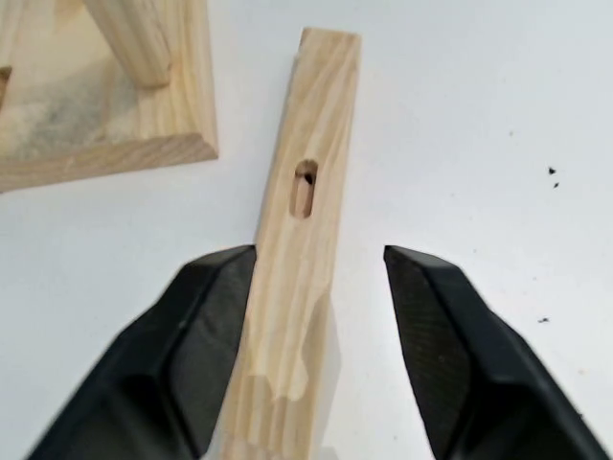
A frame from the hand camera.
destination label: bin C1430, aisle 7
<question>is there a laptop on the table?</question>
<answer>no, there's no laptop in view.</answer>
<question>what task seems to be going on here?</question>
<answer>putting together wooden parts</answer>
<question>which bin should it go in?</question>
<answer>bin C1430</answer>
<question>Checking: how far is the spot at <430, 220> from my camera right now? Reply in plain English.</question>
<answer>Along the camera's viewing axis, the spot at <430, 220> is 0.145 m out.</answer>
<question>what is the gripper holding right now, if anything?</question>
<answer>nothing, it looks open</answer>
